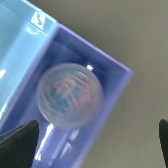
Tell me how wide the grey-lilac pot at column 70, row 95 is. Measure in centimetres. Leave out the unit. 6.0
Distance of the purple tray at column 77, row 150 from the lens? Measure in centimetres. Leave out the unit. 18.8
What's the camera depth reading for the grey-lilac pot at column 70, row 95? Measure in centimetres. Leave out the unit. 19.5
